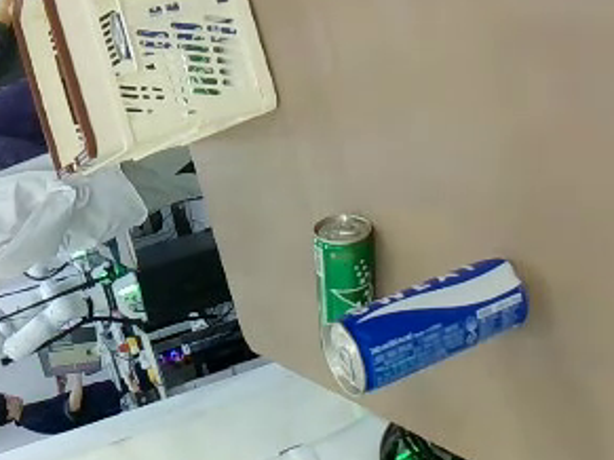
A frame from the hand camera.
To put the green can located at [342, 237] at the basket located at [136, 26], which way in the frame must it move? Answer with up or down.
up
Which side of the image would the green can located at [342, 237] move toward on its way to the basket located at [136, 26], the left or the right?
left
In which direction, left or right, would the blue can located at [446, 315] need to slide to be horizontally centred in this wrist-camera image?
left
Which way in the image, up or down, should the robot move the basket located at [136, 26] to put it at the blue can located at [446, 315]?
down
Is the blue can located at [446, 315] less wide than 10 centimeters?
yes
